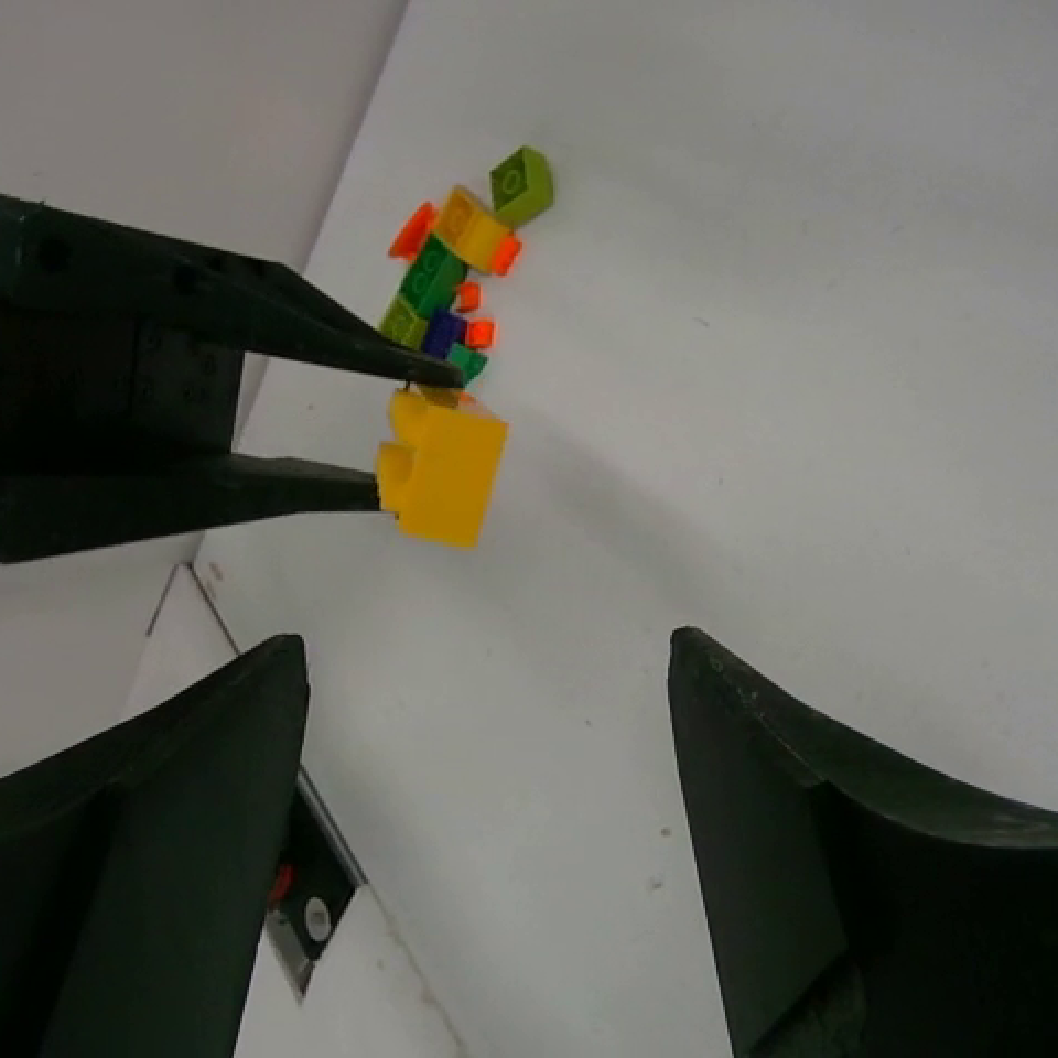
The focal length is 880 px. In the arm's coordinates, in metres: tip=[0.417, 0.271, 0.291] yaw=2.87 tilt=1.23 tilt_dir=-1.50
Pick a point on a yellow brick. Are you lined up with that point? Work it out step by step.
Yellow brick: at (437, 468)
Spot straight below the gripper: (974, 686)
Gap right in the picture: about -0.041 m
Gap up in the picture: about 0.046 m
Picture right, in the arm's axes = (cos(yaw), sin(yaw)) = (cos(2.87), sin(2.87)) = (-0.963, 0.268)
Picture up, in the arm's axes = (-sin(yaw), cos(yaw)) = (-0.268, -0.963)
Move = gap right * picture right + gap up * picture up = -0.041 * (-0.963, 0.268) + 0.046 * (-0.268, -0.963) = (0.027, -0.055) m
Target = tip + move = (0.417, 0.271) + (0.027, -0.055) = (0.444, 0.216) m
Length of the move = sqrt(0.027^2 + (-0.055)^2) = 0.061 m
Lined up (within 0.02 m)? 0.061 >= 0.02, so no
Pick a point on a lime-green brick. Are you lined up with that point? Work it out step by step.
Lime-green brick: at (521, 181)
Spot straight below the gripper: (974, 686)
Gap right in the picture: about -0.203 m
Gap up in the picture: about 0.301 m
Picture right, in the arm's axes = (cos(yaw), sin(yaw)) = (cos(2.87), sin(2.87)) = (-0.963, 0.268)
Picture up, in the arm's axes = (-sin(yaw), cos(yaw)) = (-0.268, -0.963)
Move = gap right * picture right + gap up * picture up = -0.203 * (-0.963, 0.268) + 0.301 * (-0.268, -0.963) = (0.115, -0.344) m
Target = tip + move = (0.417, 0.271) + (0.115, -0.344) = (0.532, -0.073) m
Length of the move = sqrt(0.115^2 + (-0.344)^2) = 0.363 m
Lined up (within 0.02 m)? 0.363 >= 0.02, so no
